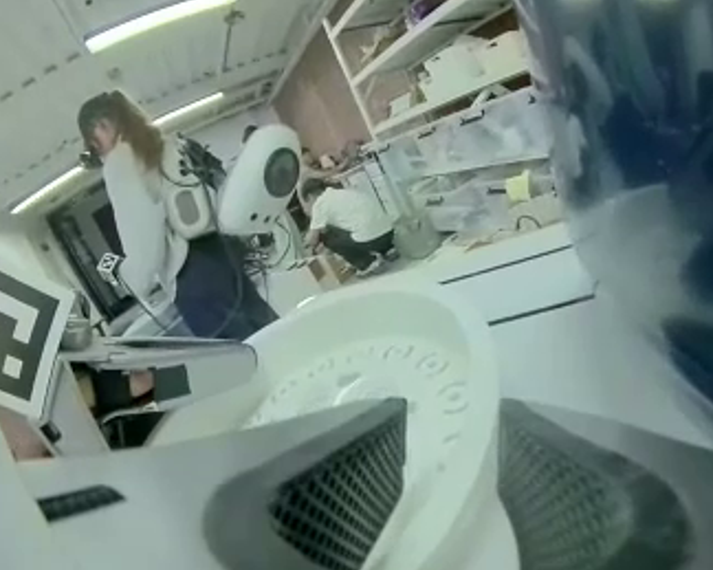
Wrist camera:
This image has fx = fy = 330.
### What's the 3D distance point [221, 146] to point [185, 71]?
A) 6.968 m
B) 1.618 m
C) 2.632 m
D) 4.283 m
B

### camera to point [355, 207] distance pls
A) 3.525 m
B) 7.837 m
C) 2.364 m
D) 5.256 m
C

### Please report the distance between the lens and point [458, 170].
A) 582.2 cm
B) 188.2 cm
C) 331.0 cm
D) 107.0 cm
B

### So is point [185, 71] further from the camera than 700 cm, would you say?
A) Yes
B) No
B

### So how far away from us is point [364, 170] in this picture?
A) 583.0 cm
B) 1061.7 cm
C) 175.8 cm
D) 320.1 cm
D

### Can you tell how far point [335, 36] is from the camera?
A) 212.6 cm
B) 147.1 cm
A

